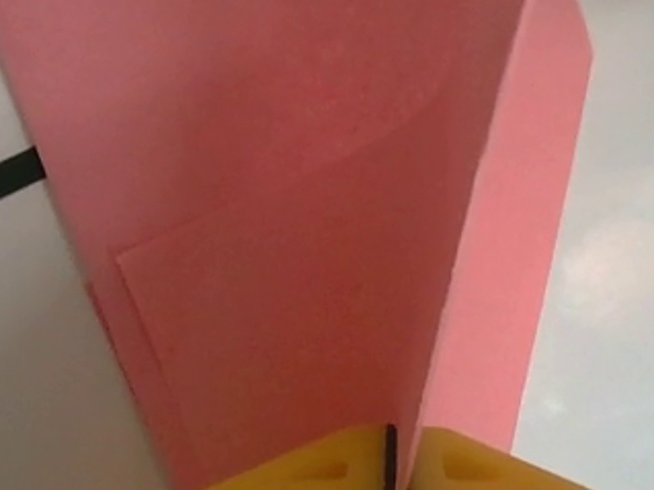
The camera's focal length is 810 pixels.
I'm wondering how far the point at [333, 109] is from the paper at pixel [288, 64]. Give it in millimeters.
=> 9 millimeters
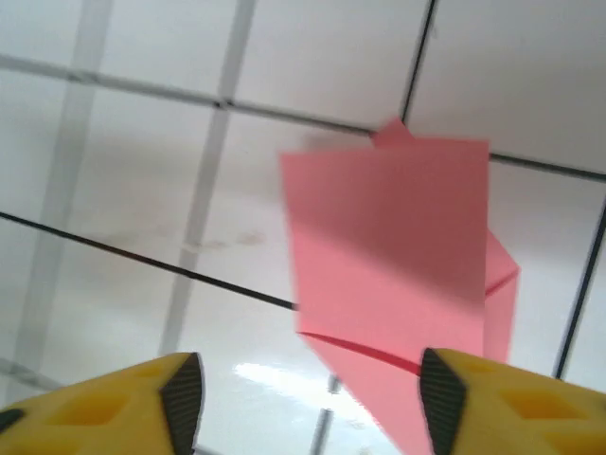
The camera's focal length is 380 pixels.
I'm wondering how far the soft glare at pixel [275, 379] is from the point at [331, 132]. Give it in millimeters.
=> 139 millimeters
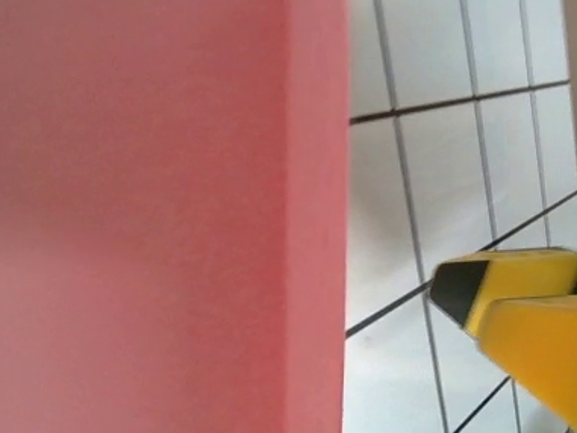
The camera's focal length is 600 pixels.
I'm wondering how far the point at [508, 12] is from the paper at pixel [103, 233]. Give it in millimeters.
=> 373 millimeters
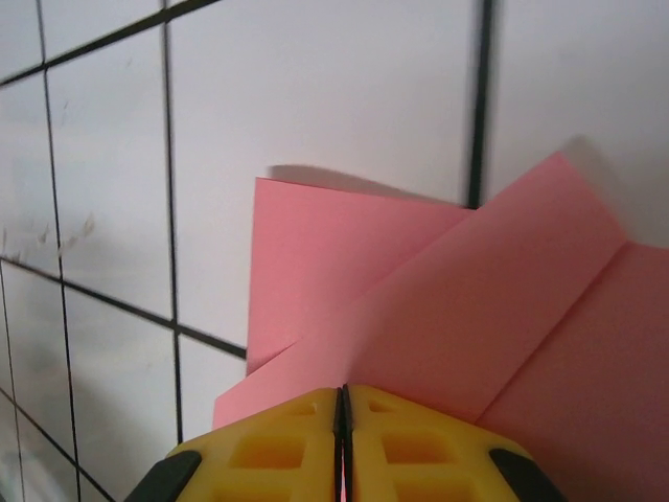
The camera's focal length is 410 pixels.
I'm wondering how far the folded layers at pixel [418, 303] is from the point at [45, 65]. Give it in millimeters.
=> 204 millimeters
